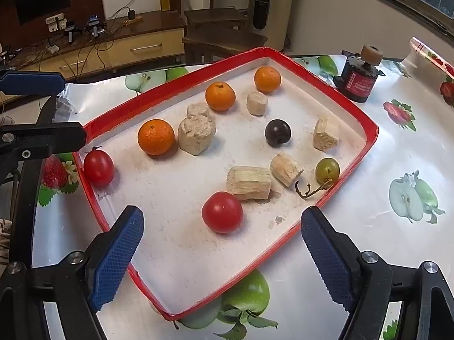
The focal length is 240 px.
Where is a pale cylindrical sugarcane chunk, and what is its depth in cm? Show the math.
Pixel: (287, 171)
Endpoints: (273, 157), (296, 179)
Size in pixels = sqrt((296 - 273)^2 + (179 - 157)^2) = 32 px
Real size: about 3.0 cm
Distance from the camera = focal length * real size / size in pixels = 240 * 3.0 / 32 = 22.5 cm
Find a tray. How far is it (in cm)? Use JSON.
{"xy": [183, 265], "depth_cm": 16.9}
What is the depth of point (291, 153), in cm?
24.7
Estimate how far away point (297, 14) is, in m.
1.817
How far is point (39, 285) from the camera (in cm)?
5.4
